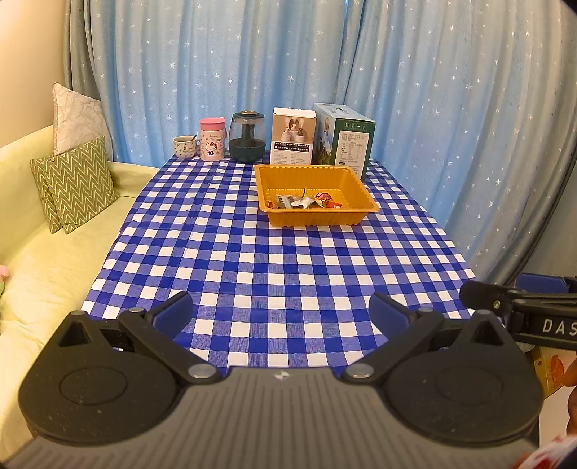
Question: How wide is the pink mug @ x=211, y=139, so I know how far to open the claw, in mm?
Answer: 87 mm

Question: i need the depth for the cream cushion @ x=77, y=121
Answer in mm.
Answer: 994 mm

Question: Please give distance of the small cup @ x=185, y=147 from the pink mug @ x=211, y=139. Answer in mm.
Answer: 101 mm

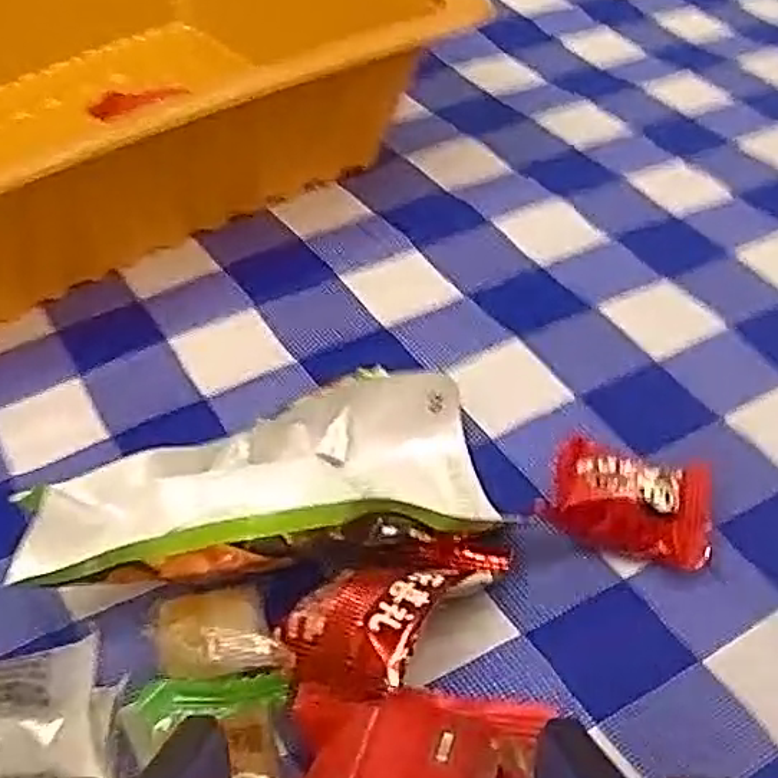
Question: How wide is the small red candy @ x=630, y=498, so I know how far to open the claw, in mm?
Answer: 22 mm

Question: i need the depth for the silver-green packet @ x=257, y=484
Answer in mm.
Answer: 234 mm

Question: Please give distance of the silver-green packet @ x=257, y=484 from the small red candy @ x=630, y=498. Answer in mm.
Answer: 82 mm

